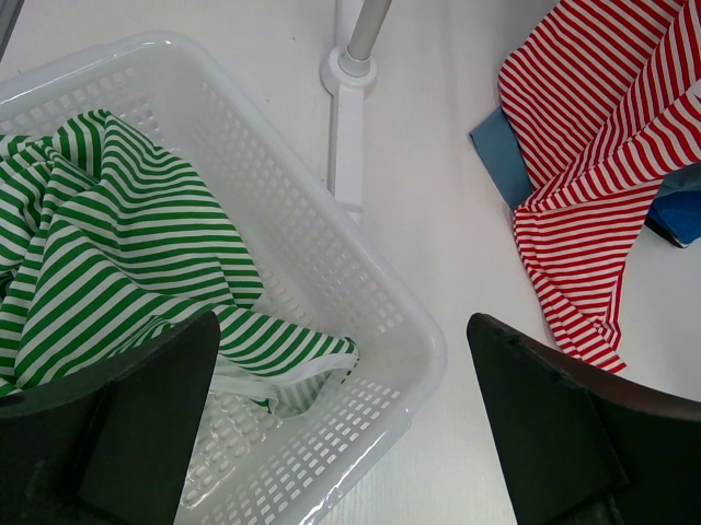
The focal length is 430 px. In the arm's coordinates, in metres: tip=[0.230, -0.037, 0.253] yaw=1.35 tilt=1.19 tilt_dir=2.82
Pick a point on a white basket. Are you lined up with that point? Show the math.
White basket: at (261, 469)
Spot straight below the gripper: (293, 362)
Error right in the image ≈ -0.016 m
Error up in the image ≈ -0.077 m
Image right, in the arm's axes = (cos(yaw), sin(yaw)) = (cos(1.35), sin(1.35)) = (0.219, 0.976)
Image up, in the arm's axes = (-sin(yaw), cos(yaw)) = (-0.976, 0.219)
Move = error right * image right + error up * image up = -0.016 * (0.219, 0.976) + (-0.077) * (-0.976, 0.219) = (0.072, -0.032) m
Goal = tip + move = (0.230, -0.037) + (0.072, -0.032) = (0.302, -0.069) m
Distance to move = sqrt(0.072^2 + (-0.032)^2) = 0.079 m
Lined up (within 0.02 m)? 0.079 >= 0.02, so no
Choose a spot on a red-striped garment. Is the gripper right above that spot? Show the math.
Red-striped garment: at (599, 90)
Spot straight below the gripper: (293, 362)
Error right in the image ≈ 0.300 m
Error up in the image ≈ 0.284 m
Image right, in the arm's axes = (cos(yaw), sin(yaw)) = (cos(1.35), sin(1.35)) = (0.219, 0.976)
Image up, in the arm's axes = (-sin(yaw), cos(yaw)) = (-0.976, 0.219)
Move = error right * image right + error up * image up = 0.300 * (0.219, 0.976) + 0.284 * (-0.976, 0.219) = (-0.211, 0.355) m
Goal = tip + move = (0.230, -0.037) + (-0.211, 0.355) = (0.019, 0.318) m
Distance to move = sqrt((-0.211)^2 + 0.355^2) = 0.413 m
Lined up (within 0.02 m)? 0.413 >= 0.02, so no
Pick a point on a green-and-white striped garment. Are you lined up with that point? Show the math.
Green-and-white striped garment: at (121, 246)
Spot straight below the gripper: (293, 362)
Error right in the image ≈ -0.121 m
Error up in the image ≈ 0.070 m
Image right, in the arm's axes = (cos(yaw), sin(yaw)) = (cos(1.35), sin(1.35)) = (0.219, 0.976)
Image up, in the arm's axes = (-sin(yaw), cos(yaw)) = (-0.976, 0.219)
Move = error right * image right + error up * image up = -0.121 * (0.219, 0.976) + 0.070 * (-0.976, 0.219) = (-0.095, -0.103) m
Goal = tip + move = (0.230, -0.037) + (-0.095, -0.103) = (0.135, -0.140) m
Distance to move = sqrt((-0.095)^2 + (-0.103)^2) = 0.140 m
Lined up (within 0.02 m)? 0.140 >= 0.02, so no
